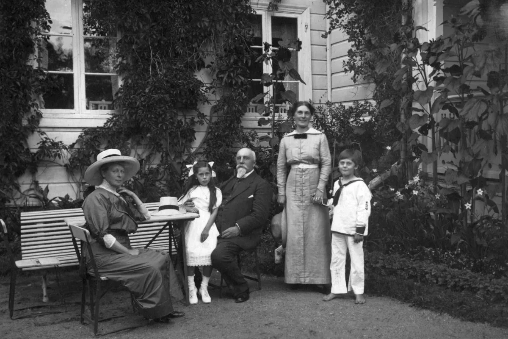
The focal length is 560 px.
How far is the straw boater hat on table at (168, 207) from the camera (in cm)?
523.8
